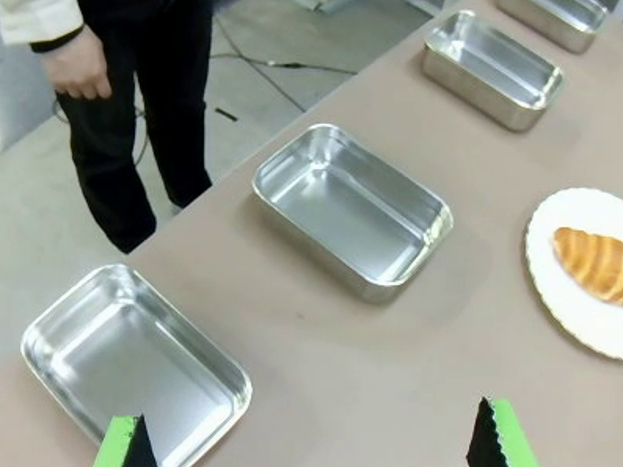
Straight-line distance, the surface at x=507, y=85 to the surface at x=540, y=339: 15.1 inches.
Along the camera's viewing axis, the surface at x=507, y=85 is 30.1 inches out.
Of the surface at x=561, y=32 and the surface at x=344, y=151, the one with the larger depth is the surface at x=561, y=32.
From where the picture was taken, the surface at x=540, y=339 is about 21.9 inches away.
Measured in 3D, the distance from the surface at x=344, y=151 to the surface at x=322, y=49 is 64.3 inches.
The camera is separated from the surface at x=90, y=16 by 32.0 inches.
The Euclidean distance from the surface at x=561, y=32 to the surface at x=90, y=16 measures 29.5 inches.
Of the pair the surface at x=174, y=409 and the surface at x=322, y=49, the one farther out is the surface at x=322, y=49.
